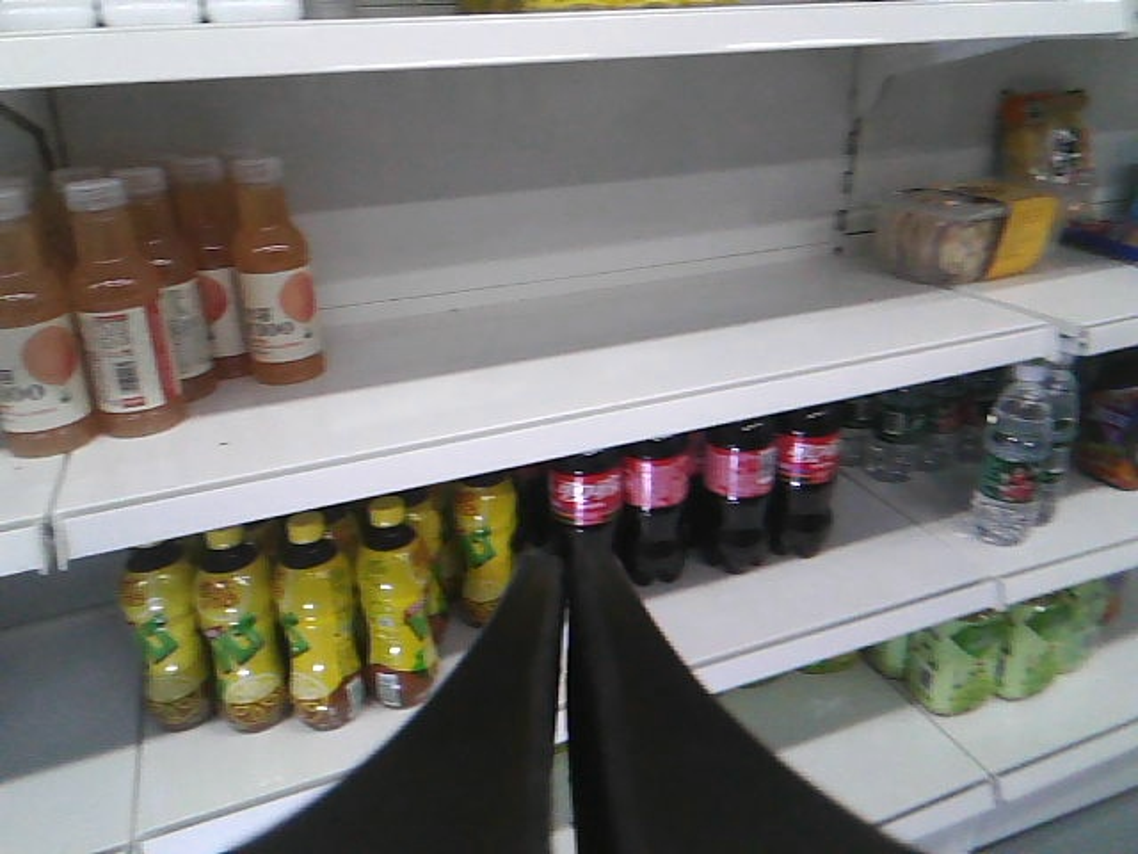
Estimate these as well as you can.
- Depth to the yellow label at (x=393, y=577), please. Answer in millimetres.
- Approximately 779 mm.
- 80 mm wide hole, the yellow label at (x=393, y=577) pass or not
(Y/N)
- Y
